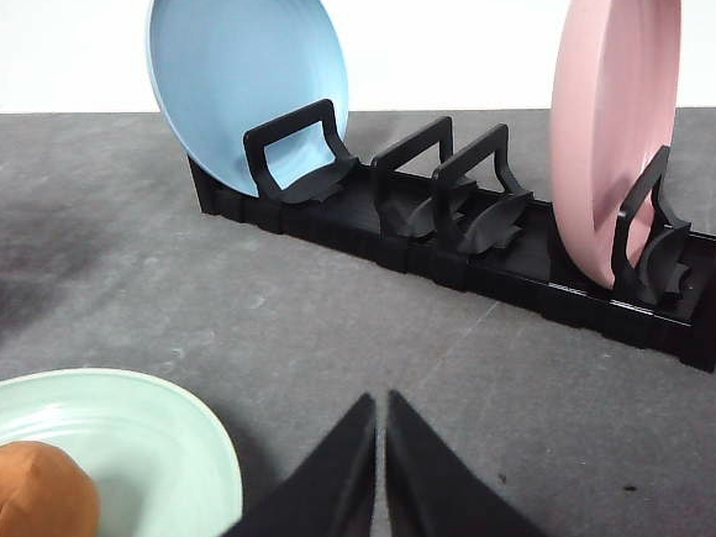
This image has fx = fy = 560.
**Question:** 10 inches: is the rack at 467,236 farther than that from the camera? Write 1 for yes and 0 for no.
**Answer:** 1

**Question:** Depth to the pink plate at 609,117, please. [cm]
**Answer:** That's 34.6 centimeters.

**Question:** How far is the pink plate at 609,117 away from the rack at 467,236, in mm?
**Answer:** Best guess: 113 millimeters.

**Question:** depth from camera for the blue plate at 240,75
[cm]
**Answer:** The camera is 47.0 centimeters from the blue plate at 240,75.

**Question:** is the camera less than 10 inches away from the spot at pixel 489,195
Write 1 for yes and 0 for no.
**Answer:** 0

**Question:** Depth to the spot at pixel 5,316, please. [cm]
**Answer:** Its depth is about 38.3 centimeters.

